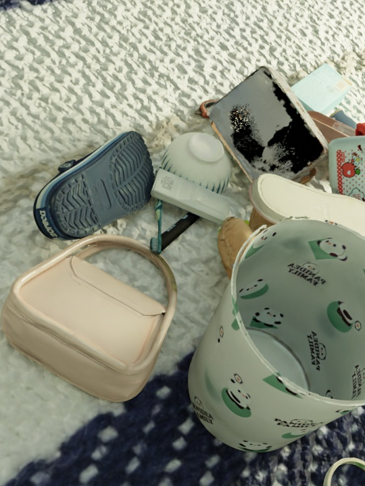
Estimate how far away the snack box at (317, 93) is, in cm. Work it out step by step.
Edges: (338, 72), (306, 109)
Real size ~ 9.7 cm
Apparent size = sqrt((338 - 306)**2 + (109 - 72)**2) = 49 px
Focal length ~ 620 px
Depth = focal length * real size / apparent size = 620 * 9.7 / 49 = 122.7 cm
